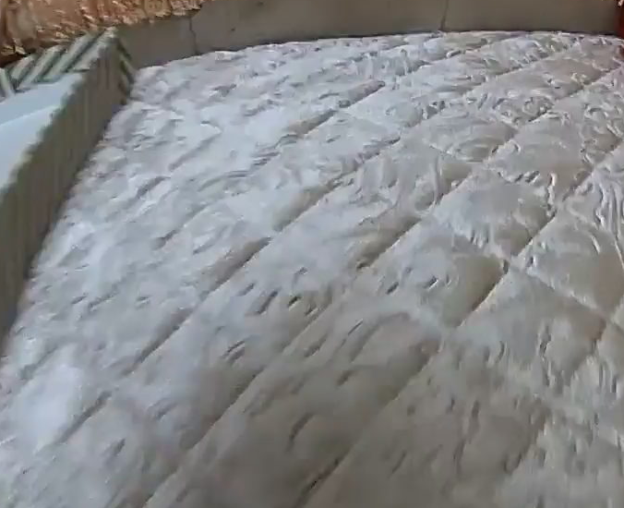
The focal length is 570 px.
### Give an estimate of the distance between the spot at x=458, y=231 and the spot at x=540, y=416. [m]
0.055

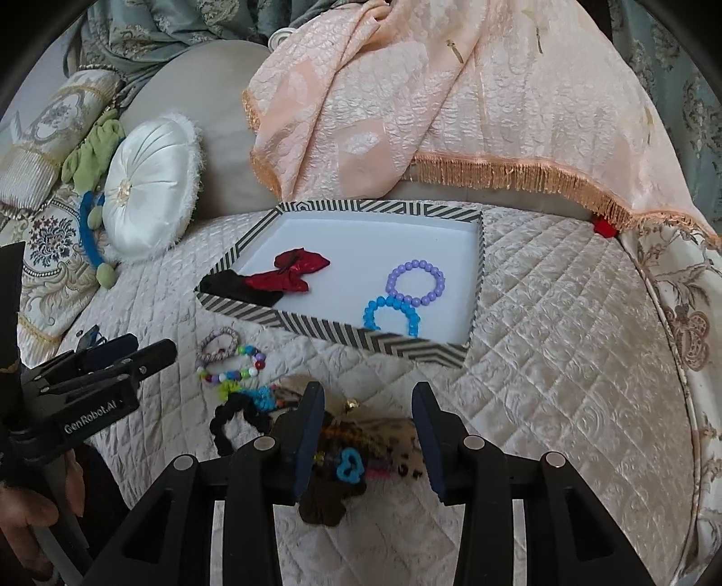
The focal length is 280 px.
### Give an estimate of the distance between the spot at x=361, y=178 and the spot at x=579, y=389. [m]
0.435

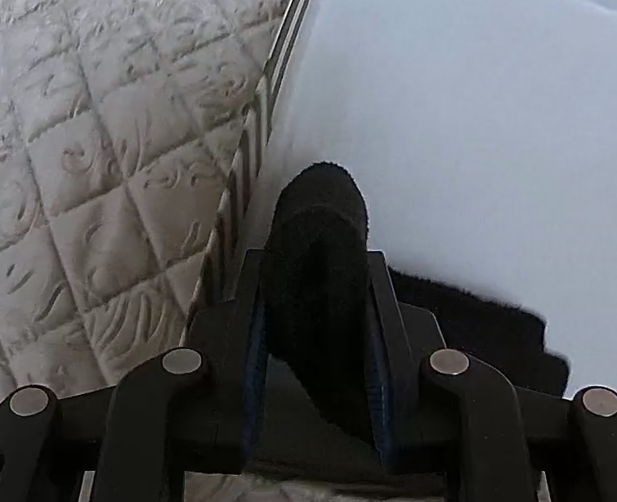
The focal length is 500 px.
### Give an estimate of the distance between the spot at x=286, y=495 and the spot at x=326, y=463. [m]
0.020

